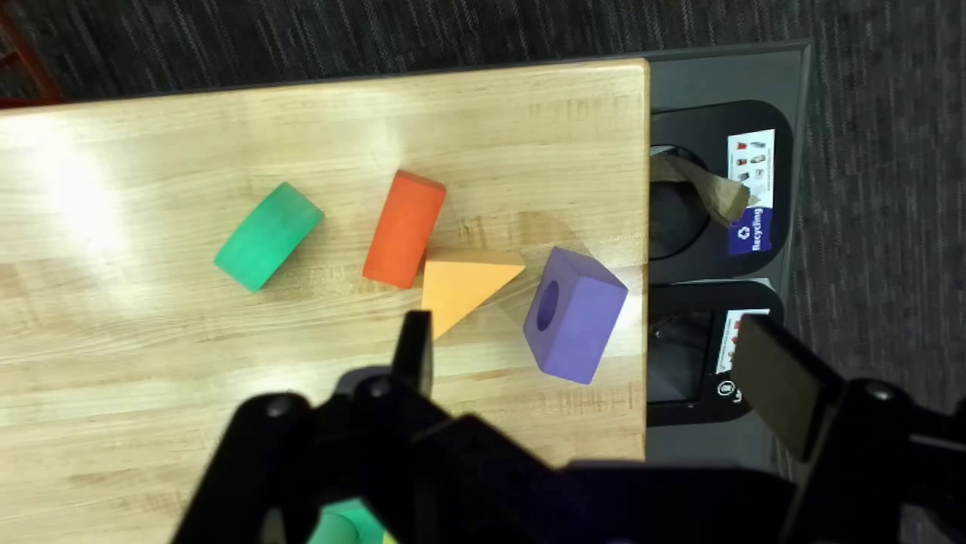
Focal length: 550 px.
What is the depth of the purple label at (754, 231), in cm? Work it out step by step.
Real span ≈ 6.9 cm
Edges: (729, 231), (769, 231)
Span in pixels = 769 - 729 = 40 px
Depth = focal length × real span / span in pixels = 550 × 6.9 / 40 = 94.9 cm
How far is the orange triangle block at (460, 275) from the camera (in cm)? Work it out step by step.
Real span ≈ 5.1 cm
Edges: (440, 249), (482, 303)
Span in pixels = √((482 - 440)² + (303 - 249)²) = 68 px
Depth = focal length × real span / span in pixels = 550 × 5.1 / 68 = 41.2 cm
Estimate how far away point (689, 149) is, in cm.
90.8
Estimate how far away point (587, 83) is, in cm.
40.9
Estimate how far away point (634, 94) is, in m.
0.412
